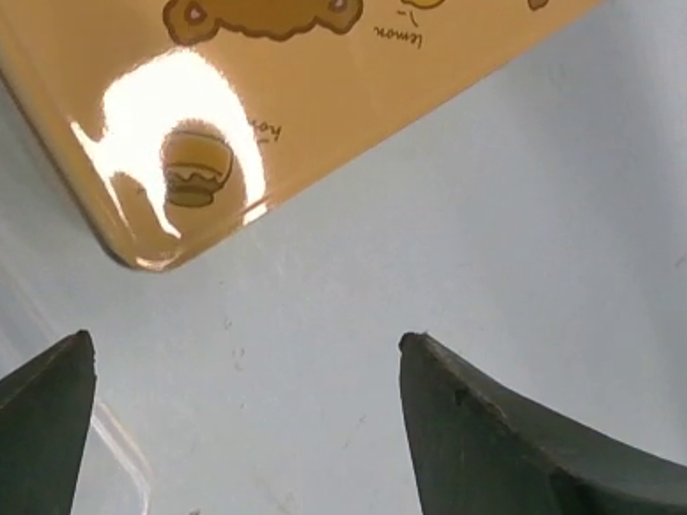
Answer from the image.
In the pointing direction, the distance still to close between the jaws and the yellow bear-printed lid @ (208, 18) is 0.073 m.
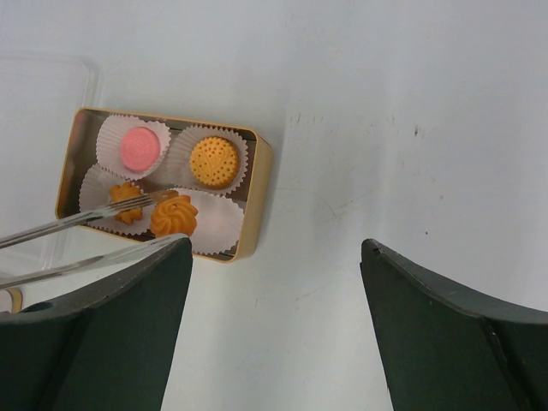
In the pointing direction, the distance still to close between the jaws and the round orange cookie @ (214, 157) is 0.156 m.
